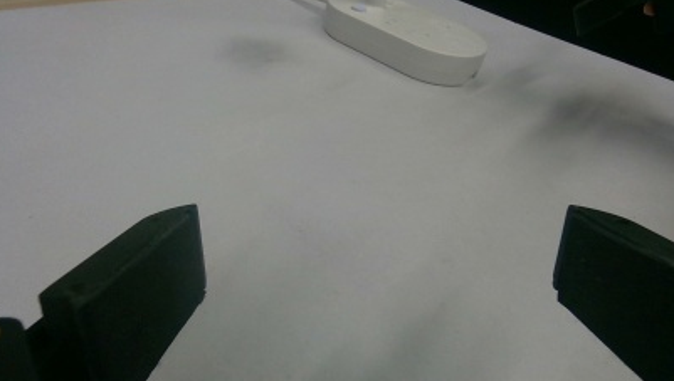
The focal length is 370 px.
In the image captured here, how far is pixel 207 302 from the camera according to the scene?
0.154 meters

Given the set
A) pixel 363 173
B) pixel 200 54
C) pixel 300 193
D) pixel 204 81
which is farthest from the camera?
pixel 200 54

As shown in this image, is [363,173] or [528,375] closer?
[528,375]

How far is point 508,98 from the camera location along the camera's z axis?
0.342 metres

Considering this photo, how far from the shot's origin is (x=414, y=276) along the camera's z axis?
179 millimetres

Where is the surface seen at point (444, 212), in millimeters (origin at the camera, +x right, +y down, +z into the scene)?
(64, 13, 216)

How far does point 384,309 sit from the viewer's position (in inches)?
6.46

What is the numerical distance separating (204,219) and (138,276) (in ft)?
0.407

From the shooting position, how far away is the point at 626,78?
43.8cm

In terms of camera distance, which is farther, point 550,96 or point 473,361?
point 550,96

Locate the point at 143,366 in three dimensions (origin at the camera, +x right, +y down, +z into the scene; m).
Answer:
(-0.036, 0.033, 0.068)

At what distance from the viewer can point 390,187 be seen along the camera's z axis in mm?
225

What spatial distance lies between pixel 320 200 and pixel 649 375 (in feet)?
0.523

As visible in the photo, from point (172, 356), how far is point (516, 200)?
0.211 metres

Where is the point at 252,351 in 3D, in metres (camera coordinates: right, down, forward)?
(-0.033, 0.063, 0.142)

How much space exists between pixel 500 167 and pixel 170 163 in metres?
0.218

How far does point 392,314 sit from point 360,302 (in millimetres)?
15

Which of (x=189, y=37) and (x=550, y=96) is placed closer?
(x=189, y=37)

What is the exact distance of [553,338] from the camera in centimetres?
16.6

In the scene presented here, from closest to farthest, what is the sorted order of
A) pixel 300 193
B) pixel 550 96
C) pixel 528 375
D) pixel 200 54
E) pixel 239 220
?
pixel 528 375 < pixel 239 220 < pixel 300 193 < pixel 200 54 < pixel 550 96

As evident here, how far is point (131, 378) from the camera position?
2.56 inches

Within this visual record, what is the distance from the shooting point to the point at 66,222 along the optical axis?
0.173 m

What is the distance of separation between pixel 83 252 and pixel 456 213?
0.193m
